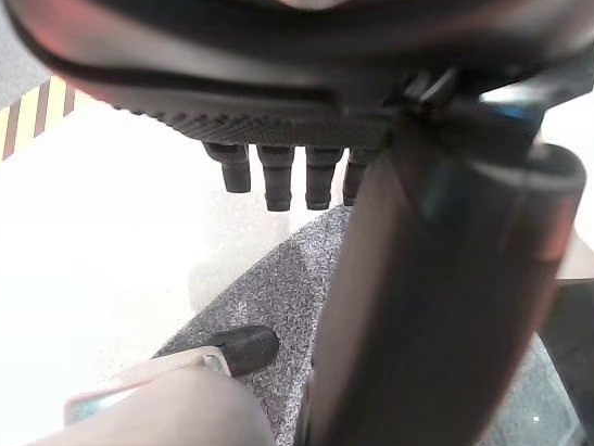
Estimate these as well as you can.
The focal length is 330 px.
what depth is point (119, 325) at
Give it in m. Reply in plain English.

The range from the camera to point (119, 325) is 0.55 m.

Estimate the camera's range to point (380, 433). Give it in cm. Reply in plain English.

The depth of point (380, 433) is 6 cm.

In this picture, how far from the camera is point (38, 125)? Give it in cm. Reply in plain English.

Measured from the camera, point (38, 125) is 62 cm away.

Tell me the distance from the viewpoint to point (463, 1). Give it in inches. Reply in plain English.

The distance from the camera to point (463, 1) is 2 in.

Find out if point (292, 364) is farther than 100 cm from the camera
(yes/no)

no

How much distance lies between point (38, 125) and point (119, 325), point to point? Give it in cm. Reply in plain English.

Point (119, 325) lies at a distance from point (38, 125) of about 40 cm.

